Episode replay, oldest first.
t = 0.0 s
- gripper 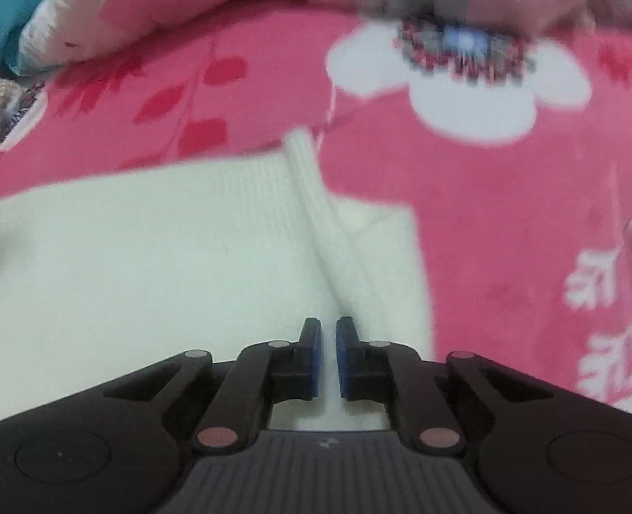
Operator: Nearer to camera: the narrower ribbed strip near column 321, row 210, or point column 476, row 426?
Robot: point column 476, row 426
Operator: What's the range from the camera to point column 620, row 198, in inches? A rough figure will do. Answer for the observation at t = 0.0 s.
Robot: 7
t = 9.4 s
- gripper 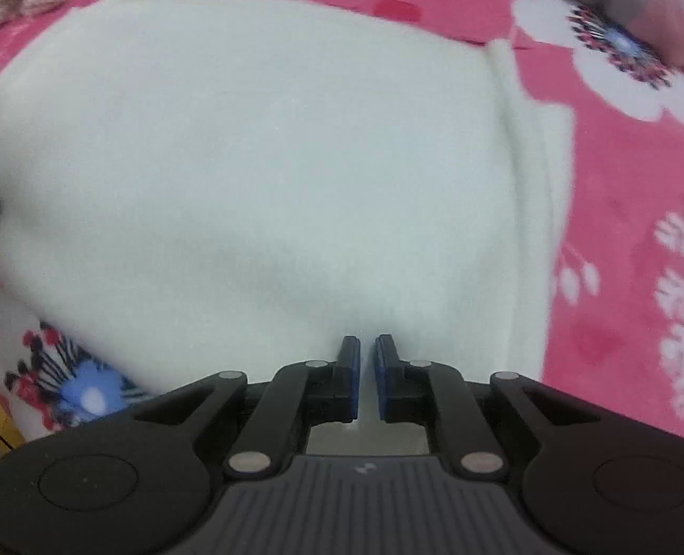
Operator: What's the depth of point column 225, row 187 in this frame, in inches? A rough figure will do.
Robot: 7
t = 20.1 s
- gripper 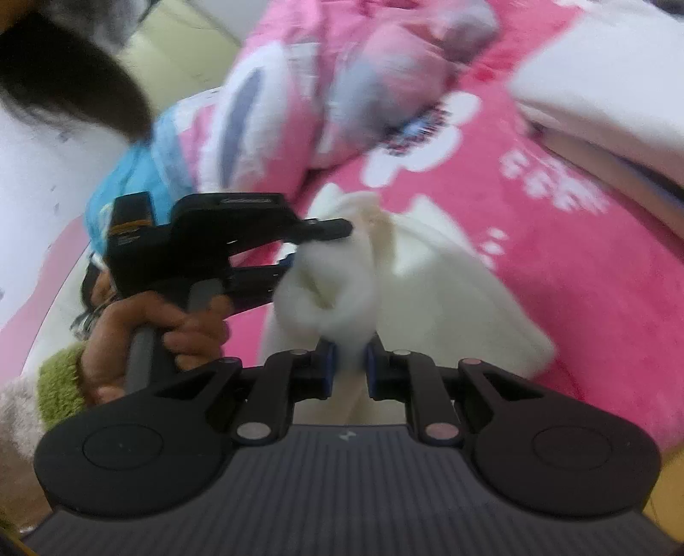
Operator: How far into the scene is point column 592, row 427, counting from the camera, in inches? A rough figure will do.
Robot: 2
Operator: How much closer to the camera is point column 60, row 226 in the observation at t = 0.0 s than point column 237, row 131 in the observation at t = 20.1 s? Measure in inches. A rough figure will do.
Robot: 11
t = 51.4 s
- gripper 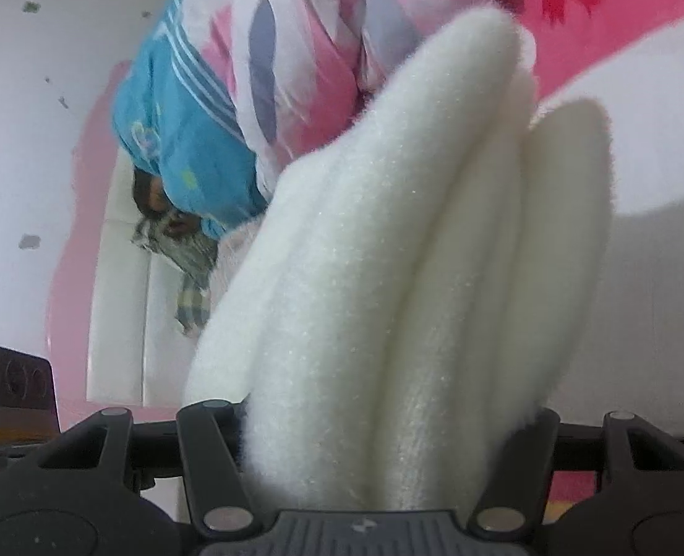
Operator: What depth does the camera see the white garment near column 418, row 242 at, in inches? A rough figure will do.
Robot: 3
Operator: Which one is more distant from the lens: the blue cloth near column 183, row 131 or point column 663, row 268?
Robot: blue cloth near column 183, row 131
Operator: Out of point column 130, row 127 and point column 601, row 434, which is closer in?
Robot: point column 601, row 434
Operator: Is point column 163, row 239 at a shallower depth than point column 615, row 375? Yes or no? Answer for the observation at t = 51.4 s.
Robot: No.
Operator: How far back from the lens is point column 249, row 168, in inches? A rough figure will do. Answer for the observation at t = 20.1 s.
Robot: 20
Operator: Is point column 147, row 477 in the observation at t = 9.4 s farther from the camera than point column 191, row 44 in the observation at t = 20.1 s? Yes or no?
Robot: No.
